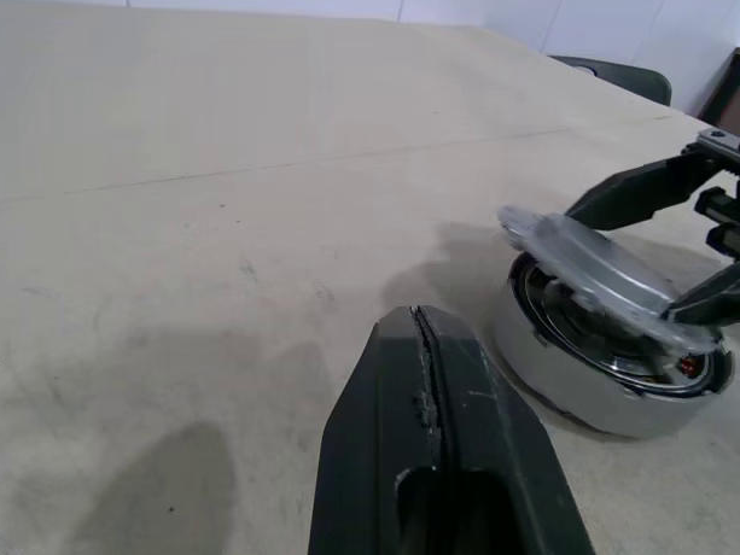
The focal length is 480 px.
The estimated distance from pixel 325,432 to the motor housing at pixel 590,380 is 12.7 centimetres.
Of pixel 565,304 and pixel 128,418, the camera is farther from pixel 565,304.
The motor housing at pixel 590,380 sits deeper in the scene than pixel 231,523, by 3.5 centimetres.
